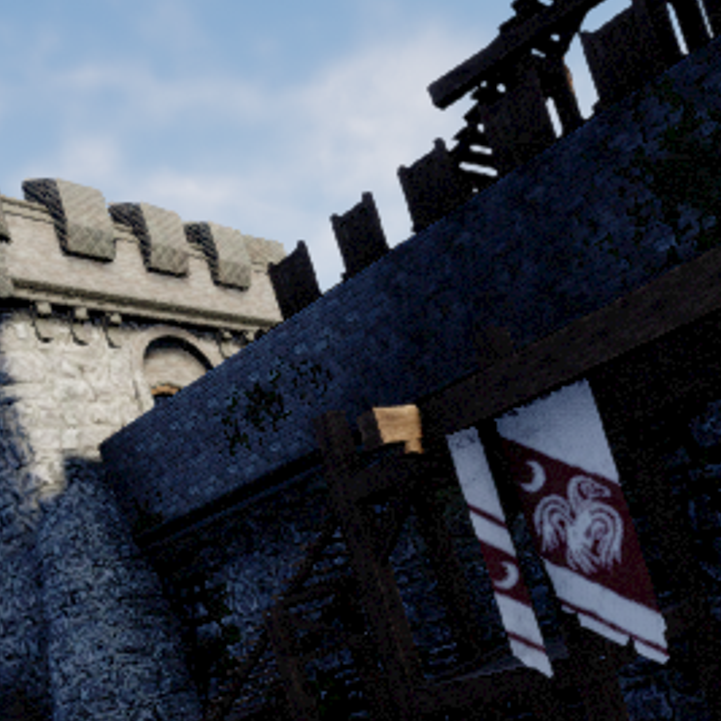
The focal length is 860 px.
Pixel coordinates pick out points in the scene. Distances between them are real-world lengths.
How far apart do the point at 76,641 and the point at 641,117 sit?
15833mm

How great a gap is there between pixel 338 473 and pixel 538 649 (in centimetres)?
481

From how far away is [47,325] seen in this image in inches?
900

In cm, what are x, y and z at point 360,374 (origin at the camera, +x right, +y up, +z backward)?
(10, -35, -1620)

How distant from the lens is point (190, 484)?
19.9m

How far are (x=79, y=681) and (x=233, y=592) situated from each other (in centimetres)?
377

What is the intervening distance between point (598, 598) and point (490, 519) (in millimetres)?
1324

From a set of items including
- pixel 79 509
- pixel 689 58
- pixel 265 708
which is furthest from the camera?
pixel 79 509

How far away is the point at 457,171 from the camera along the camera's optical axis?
56.0 feet

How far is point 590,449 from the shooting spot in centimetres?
778

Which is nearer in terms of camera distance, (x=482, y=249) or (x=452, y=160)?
(x=482, y=249)

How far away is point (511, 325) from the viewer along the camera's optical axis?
13852 millimetres

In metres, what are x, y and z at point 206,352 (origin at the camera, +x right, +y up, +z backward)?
(-4.27, -0.01, -26.94)

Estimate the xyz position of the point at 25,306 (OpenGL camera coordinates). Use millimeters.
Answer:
(-7664, 986, -22721)

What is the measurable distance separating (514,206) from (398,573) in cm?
706

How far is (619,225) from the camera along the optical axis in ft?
41.1

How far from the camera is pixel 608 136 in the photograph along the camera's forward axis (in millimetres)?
12708

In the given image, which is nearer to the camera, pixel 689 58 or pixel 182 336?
pixel 689 58

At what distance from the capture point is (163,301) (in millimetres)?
25734

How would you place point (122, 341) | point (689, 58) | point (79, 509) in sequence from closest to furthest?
point (689, 58) < point (79, 509) < point (122, 341)

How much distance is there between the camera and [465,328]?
571 inches

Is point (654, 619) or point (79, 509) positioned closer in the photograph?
point (654, 619)

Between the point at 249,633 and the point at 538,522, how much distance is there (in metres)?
12.9
